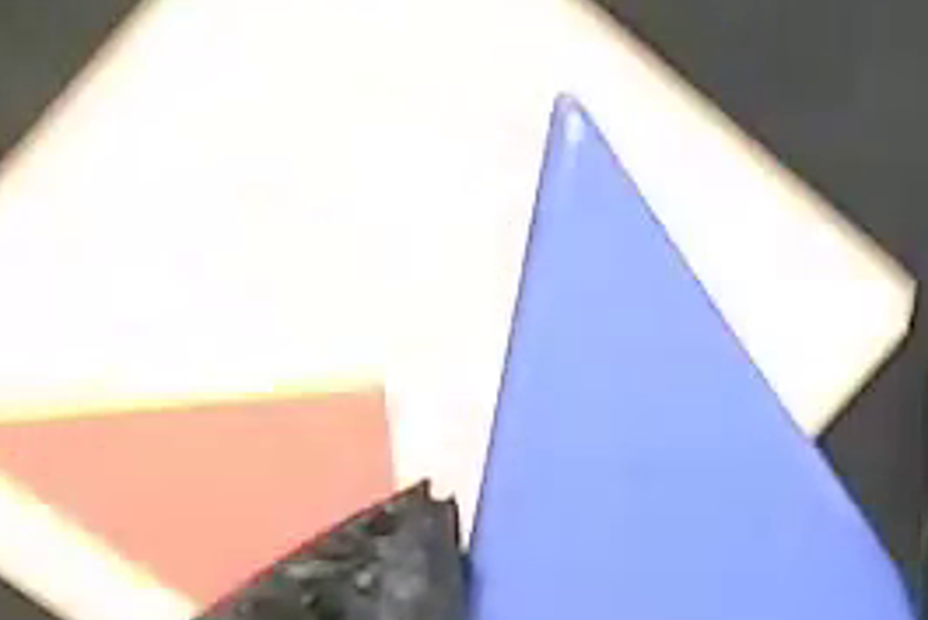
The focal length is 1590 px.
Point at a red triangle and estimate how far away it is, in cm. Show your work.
Position in the image: (201, 492)
Endpoints: (165, 409), (182, 594)
Span in pixels = √((182 - 165)² + (594 - 409)²) = 186 px
Actual span ≈ 3.0 cm
Distance from the camera = focal length · actual span / span in pixels = 1590 · 3.0 / 186 = 25.6 cm
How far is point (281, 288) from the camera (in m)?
0.245
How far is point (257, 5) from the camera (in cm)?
23.7
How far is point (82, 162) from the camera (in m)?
0.235
